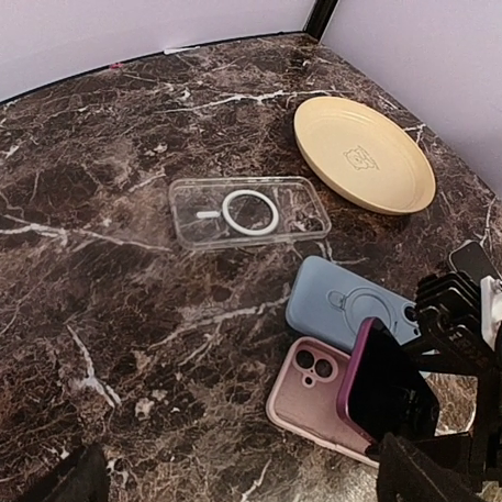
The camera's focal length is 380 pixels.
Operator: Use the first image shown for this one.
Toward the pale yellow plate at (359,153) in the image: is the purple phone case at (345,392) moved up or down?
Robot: up
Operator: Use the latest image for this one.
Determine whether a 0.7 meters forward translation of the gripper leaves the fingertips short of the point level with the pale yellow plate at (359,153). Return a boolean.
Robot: false
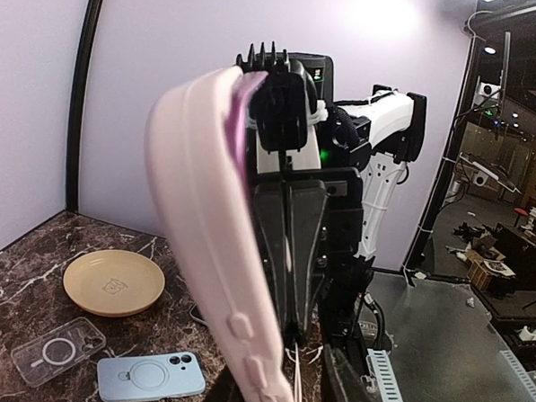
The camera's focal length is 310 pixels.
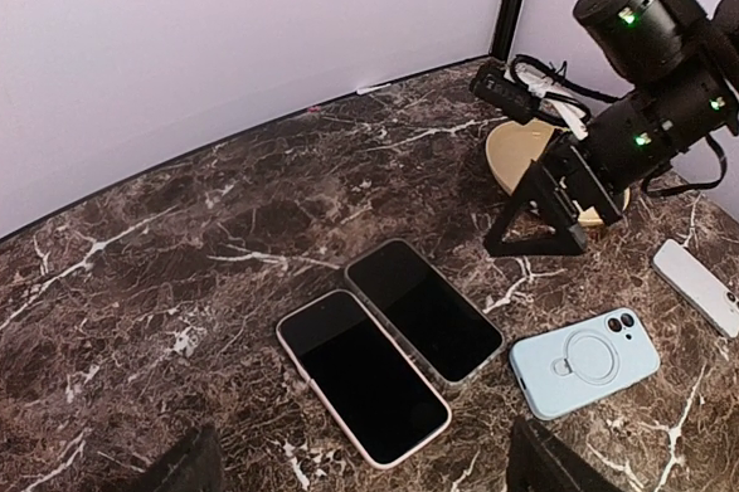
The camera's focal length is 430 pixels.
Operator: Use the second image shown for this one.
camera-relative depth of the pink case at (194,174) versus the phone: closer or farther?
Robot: closer
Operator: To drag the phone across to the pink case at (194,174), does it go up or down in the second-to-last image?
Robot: up
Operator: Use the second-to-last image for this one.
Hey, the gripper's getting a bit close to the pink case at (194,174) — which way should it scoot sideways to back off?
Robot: right
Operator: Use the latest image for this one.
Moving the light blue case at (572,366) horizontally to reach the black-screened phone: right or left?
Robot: left
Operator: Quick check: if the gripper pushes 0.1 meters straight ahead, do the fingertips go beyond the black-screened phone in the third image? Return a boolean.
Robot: false
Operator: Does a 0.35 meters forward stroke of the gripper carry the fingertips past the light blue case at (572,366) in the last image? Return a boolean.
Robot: true
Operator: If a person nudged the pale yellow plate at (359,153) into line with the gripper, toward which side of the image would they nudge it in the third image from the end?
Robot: left
